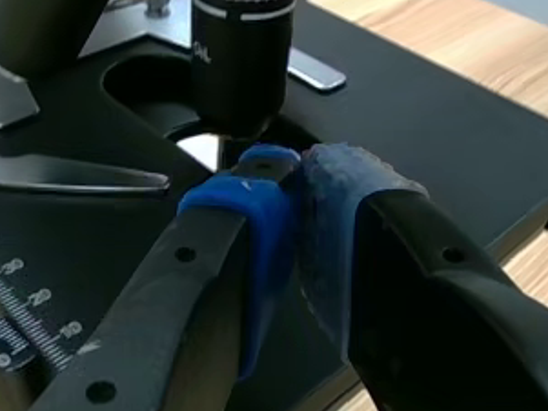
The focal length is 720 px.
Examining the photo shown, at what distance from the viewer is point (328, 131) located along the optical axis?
17.4cm

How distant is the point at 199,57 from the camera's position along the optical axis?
0.15 m

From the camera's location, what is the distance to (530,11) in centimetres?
173.1

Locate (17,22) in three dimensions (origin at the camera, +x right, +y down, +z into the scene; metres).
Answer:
(-0.060, -0.043, 0.162)

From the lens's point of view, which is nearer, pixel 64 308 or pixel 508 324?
pixel 508 324

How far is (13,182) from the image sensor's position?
0.15 metres

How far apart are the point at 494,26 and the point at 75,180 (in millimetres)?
578

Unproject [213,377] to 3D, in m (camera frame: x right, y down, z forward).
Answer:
(-0.008, 0.023, 0.096)

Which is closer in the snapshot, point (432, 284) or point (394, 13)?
point (432, 284)

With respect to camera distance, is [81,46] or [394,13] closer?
[81,46]

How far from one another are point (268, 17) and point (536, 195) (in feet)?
0.24

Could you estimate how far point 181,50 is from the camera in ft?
0.66

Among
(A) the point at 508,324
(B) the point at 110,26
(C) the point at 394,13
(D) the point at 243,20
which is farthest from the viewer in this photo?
(C) the point at 394,13

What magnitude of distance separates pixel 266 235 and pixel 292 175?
18 millimetres

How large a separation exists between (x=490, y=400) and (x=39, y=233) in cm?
9.3

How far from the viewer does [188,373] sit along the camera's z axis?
8.1cm

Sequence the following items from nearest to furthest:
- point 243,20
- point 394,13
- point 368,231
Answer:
1. point 368,231
2. point 243,20
3. point 394,13

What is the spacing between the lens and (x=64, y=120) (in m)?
0.17

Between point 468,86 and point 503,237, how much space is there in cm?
5.7

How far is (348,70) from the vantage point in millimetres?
197

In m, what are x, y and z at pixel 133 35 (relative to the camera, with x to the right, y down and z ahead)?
(-0.040, -0.048, 0.200)

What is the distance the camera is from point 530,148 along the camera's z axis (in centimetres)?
17.5

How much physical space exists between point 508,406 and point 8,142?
123 mm
